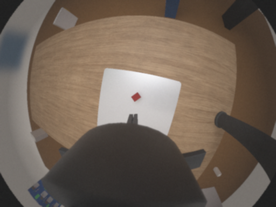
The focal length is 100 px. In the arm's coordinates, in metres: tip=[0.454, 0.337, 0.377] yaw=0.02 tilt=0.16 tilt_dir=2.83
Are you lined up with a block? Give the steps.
Block: at (136, 96)
Going straight down, the gripper lands at: (146, 100)
Offset right in the picture ≈ -0.043 m
Offset up in the picture ≈ 0.018 m
Picture right, in the arm's axes = (cos(yaw), sin(yaw)) = (cos(0.02), sin(0.02)) = (1.000, 0.020)
Picture up, in the arm's axes = (-sin(yaw), cos(yaw)) = (-0.020, 1.000)
Move = offset right × picture right + offset up × picture up = -0.043 × (1.000, 0.020) + 0.018 × (-0.020, 1.000) = (-0.043, 0.017) m
Target = tip + move = (0.454, 0.337) + (-0.043, 0.017) = (0.411, 0.354) m
Distance to move = √((-0.043)² + 0.017²) = 0.046 m
Lined up (within 0.02 m)? 0.046 ≥ 0.02, so no
